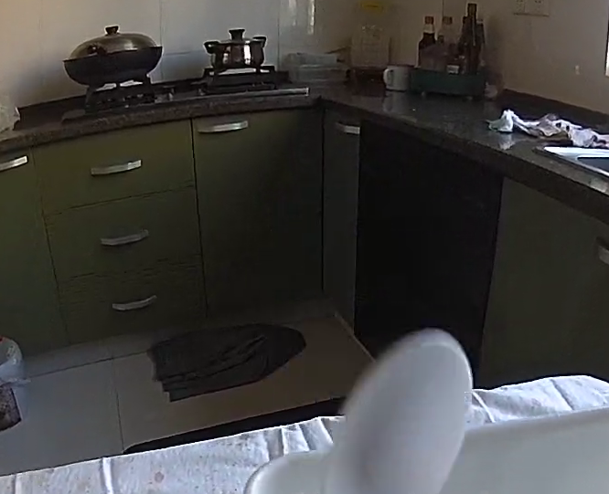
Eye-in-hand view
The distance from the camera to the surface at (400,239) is 4.5 ft.
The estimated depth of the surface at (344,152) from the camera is 5.3 ft.
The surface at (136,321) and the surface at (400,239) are 3.1 ft apart.
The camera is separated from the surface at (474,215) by 3.4 ft.
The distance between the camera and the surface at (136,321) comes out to 5.9 ft.
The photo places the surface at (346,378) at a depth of 5.5 ft.
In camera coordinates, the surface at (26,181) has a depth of 4.9 ft.
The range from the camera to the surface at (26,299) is 5.3 ft.
